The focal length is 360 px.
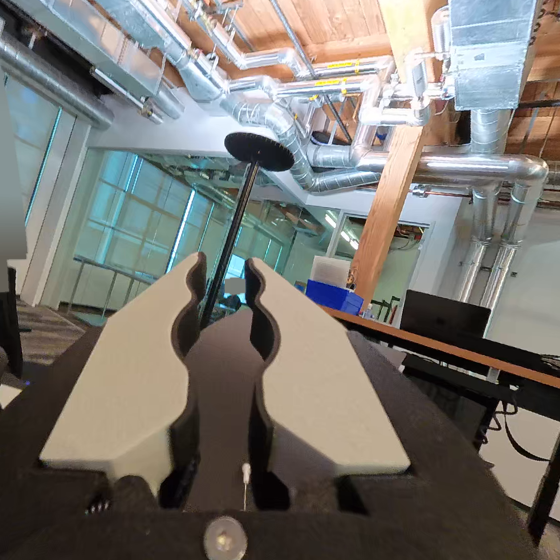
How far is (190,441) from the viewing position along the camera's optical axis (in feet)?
0.235

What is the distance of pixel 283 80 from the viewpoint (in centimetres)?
361.2

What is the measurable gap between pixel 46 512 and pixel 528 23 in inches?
91.13

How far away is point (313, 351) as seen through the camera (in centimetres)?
8.9

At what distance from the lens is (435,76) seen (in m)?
2.582

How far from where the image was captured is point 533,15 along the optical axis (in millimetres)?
1743

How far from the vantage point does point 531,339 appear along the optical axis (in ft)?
13.009

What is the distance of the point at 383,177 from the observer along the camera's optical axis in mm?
2879

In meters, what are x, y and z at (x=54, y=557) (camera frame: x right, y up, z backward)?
(-0.030, -0.037, -0.041)

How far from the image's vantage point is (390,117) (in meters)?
2.667

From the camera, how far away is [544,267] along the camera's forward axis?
406.7cm

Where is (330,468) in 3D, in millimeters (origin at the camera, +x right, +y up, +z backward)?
(8, -34, -64)

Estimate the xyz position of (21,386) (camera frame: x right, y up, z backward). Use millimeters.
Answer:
(-261, -108, -312)
